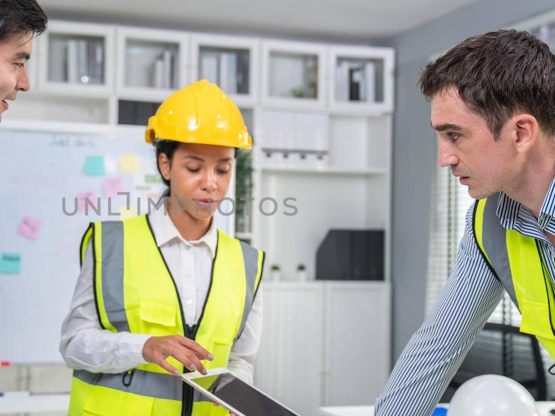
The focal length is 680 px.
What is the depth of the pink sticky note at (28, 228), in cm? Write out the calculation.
Edge pixels: (19, 223), (39, 232)
True size: about 10.8 cm
Size in pixels = sqrt((39 - 19)^2 + (232 - 223)^2) = 22 px
Distance from the camera = focal length * true size / size in pixels = 680 * 10.8 / 22 = 333.8 cm
